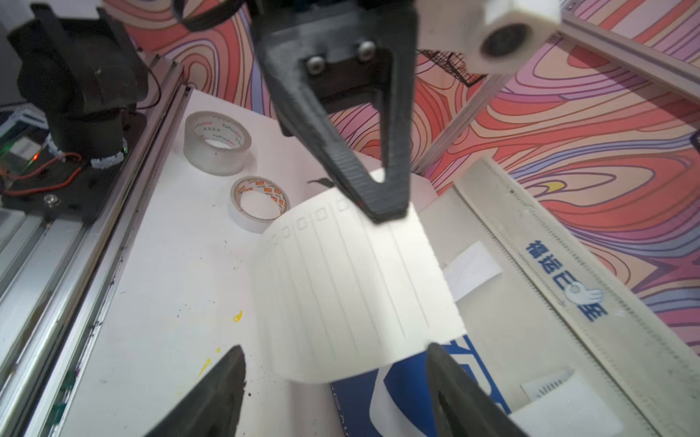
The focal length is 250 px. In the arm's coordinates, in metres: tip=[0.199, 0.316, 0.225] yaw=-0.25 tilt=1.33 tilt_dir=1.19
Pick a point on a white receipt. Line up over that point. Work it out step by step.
White receipt: at (353, 298)
Where the gripper would land: (327, 367)
Offset right in the picture ≈ 0.001 m
Offset up in the picture ≈ 0.020 m
Picture right, in the arm's axes = (cos(yaw), sin(yaw)) = (cos(-0.25), sin(-0.25)) = (0.969, -0.247)
Picture up, in the arm's axes = (-sin(yaw), cos(yaw)) = (0.247, 0.969)
Move = offset right * picture right + offset up * picture up = 0.001 * (0.969, -0.247) + 0.020 * (0.247, 0.969) = (0.006, 0.019) m
New position = tip + move = (0.199, 0.316) + (0.006, 0.019) = (0.205, 0.335) m
Length of the move = sqrt(0.006^2 + 0.019^2) = 0.01992 m
Lined up already (within 0.02 m)? 0.01992 < 0.02, so yes
